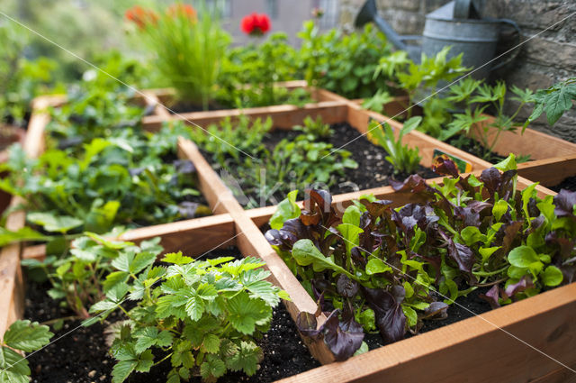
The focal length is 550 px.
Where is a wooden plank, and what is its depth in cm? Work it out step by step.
Pixel: (381, 195)
Edge pixels: (246, 211), (553, 192)
Span in the image = √((553 − 246)² + (211 − 192)²) = 308 px
Physical span ≈ 40.9 cm
Distance from the camera = focal length × physical span / span in the image = 550 × 40.9 / 308 = 73.0 cm
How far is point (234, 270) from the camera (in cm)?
52.3
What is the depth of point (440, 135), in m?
0.793
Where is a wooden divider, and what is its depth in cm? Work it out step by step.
Pixel: (257, 246)
Edge pixels: (184, 140), (333, 360)
Span in the image = √((333 − 184)² + (360 − 140)²) = 266 px
Physical span ≈ 32.5 cm
Distance from the camera = focal length × physical span / span in the image = 550 × 32.5 / 266 = 67.2 cm
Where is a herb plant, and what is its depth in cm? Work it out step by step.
Pixel: (274, 159)
Edge pixels: (200, 147), (356, 165)
Span in the image = √((356 − 200)² + (165 − 147)²) = 157 px
Physical span ≈ 26.6 cm
Distance from the camera = focal length × physical span / span in the image = 550 × 26.6 / 157 = 93.2 cm
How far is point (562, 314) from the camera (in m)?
0.535
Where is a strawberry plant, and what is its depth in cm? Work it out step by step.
Pixel: (90, 269)
Edge pixels: (31, 274), (158, 245)
Span in the image = √((158 − 31)² + (274 − 245)²) = 130 px
Physical span ≈ 16.8 cm
Distance from the camera = focal length × physical span / span in the image = 550 × 16.8 / 130 = 71.1 cm
